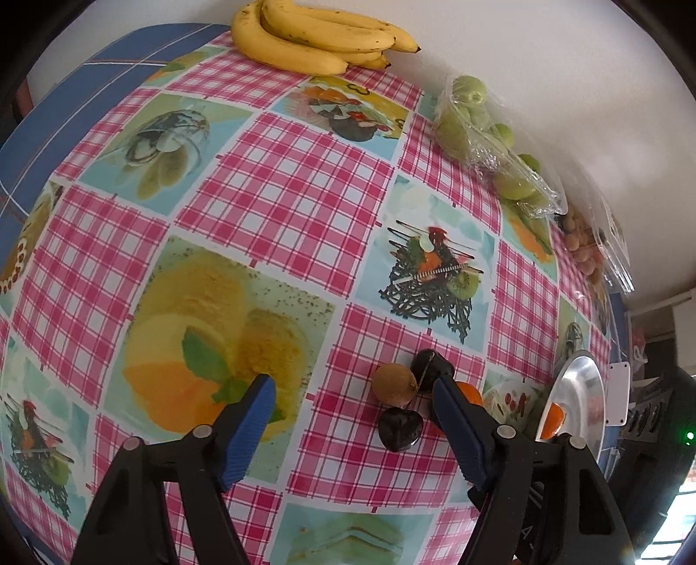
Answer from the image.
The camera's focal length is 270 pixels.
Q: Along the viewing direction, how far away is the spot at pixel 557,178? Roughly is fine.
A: Approximately 244mm
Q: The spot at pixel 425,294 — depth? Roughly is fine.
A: Approximately 188mm
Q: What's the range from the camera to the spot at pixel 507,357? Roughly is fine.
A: Approximately 207mm
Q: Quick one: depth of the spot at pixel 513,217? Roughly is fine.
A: Approximately 256mm
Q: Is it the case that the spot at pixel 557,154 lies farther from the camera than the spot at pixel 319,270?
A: Yes
